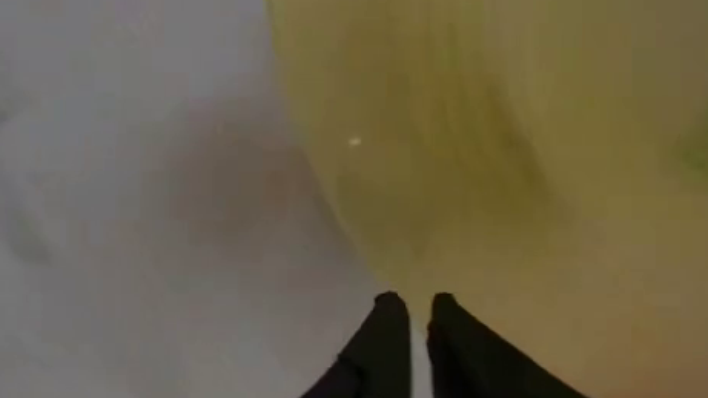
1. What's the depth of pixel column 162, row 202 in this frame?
11.9 cm
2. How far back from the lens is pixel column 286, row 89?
10.9 cm
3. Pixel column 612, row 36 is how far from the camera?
9.8 cm
